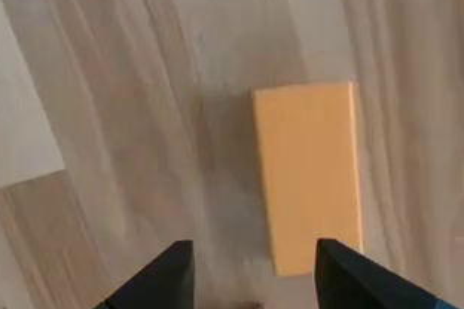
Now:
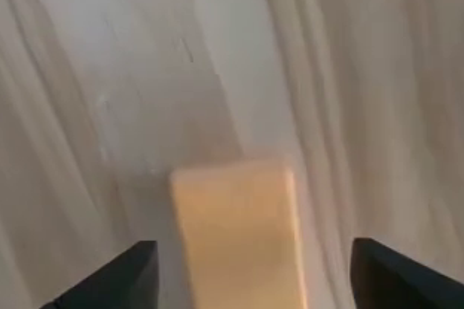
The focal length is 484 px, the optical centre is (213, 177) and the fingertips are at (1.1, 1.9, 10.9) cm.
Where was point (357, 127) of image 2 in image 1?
[404, 57]
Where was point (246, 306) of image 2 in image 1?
[310, 205]
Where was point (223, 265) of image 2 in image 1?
[294, 168]
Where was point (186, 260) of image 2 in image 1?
[262, 169]
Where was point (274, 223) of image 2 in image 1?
[337, 132]
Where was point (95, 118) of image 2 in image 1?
[190, 45]
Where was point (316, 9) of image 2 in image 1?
out of view
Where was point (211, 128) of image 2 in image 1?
[283, 54]
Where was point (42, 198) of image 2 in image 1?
[140, 114]
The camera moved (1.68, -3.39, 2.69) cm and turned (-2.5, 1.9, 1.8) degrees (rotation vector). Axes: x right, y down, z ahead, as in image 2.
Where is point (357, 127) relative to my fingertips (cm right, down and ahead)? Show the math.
Same point in image 1: (404, 57)
Lens distortion: small
Corrected for the turn = (404, 57) rotated by (2.5, -1.9, -1.8) degrees = (384, 30)
Parallax in y = 30 - 127 = -97 px
Pixels from centre = 30 - 177 = -147 px
Depth = (focal length * move down - pixels from centre * move ahead) / parallax = (484 * (-3.39) - (-147) * 2.69) / (-97) = (-1640.76 - (-395.43)) / (-97) = -1245.33 / (-97) = 12.8 cm
Right of the camera = (x - centre x) * depth / focal length = (357 - 213) * 12.8 / 484 = 3.8 cm
Down from the camera = (y - centre y) * depth / focal length = (127 - 177) * 12.8 / 484 = -1.3 cm
Offset = (right, down, depth) - fingertips = (3.8, -1.3, 12.8) - (1.1, 1.9, 10.9) = (2.7, -3.2, 1.9) cm
Would closing now pinch that exact spot? no
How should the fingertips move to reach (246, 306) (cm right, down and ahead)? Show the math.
Same point in image 1: (310, 205)
Lens distortion: small
Corrected for the turn = (310, 205) rotated by (2.5, -1.9, -1.8) degrees = (294, 181)
Parallax in y = 181 - 306 = -125 px
Pixels from centre = 181 - 177 = 4 px
Depth = (focal length * move down - pixels from centre * move ahead) / parallax = (484 * (-3.39) - 4 * 2.69) / (-125) = (-1640.76 - 10.76) / (-125) = -1651.52 / (-125) = 13.2 cm
Right of the camera = (x - centre x) * depth / focal length = (246 - 213) * 13.2 / 484 = 0.9 cm
Down from the camera = (y - centre y) * depth / focal length = (306 - 177) * 13.2 / 484 = 3.5 cm
Offset = (right, down, depth) - fingertips = (0.9, 3.5, 13.2) - (1.1, 1.9, 10.9) = (-0.2, 1.6, 2.3) cm
Would closing now pinch that exact spot? no
